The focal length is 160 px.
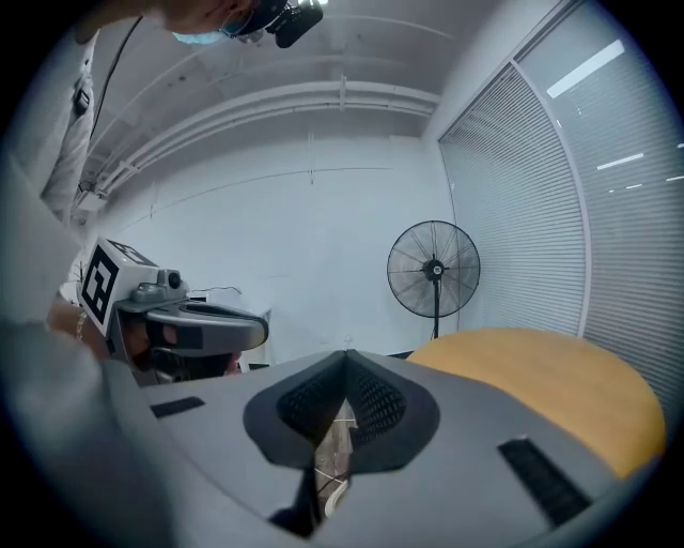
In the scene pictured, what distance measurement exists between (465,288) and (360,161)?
1681mm

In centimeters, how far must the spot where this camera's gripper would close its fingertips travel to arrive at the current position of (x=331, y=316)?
168.9

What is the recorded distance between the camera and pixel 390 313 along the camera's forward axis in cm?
175.2

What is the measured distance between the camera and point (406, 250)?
4.420 ft

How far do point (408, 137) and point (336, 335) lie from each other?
101.60 inches

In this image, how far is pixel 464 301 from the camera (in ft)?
3.787

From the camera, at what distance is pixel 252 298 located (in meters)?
1.690

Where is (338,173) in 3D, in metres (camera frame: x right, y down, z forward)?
(-0.060, -1.092, 1.627)

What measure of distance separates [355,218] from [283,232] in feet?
2.558

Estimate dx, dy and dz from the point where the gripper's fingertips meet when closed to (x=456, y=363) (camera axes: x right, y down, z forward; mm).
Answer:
(470, 317, 427)

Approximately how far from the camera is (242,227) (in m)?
1.634

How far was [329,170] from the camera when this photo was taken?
1622 millimetres

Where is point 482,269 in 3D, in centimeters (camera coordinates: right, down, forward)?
(118.7, -3.2, 113.9)

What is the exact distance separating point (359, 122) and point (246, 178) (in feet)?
5.086

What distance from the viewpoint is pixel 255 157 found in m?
1.581

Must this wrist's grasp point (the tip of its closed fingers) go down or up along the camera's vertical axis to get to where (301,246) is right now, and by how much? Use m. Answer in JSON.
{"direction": "up", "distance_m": 0.330}

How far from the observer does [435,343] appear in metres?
0.718

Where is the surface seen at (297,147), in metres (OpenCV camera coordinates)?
(-0.541, -1.478, 1.590)

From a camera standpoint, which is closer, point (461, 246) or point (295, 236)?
point (461, 246)

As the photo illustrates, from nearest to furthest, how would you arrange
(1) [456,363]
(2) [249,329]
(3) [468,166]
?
(2) [249,329], (1) [456,363], (3) [468,166]

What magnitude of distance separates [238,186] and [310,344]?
203.9 cm

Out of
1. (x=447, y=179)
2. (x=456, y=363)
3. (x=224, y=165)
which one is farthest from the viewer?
(x=224, y=165)

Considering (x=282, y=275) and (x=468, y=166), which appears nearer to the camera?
(x=468, y=166)

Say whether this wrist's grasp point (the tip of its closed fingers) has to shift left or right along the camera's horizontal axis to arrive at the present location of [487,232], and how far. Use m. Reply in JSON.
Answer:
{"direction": "right", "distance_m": 1.169}

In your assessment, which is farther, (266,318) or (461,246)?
(266,318)

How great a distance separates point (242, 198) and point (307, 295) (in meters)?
1.369

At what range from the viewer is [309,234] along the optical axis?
65.55 inches
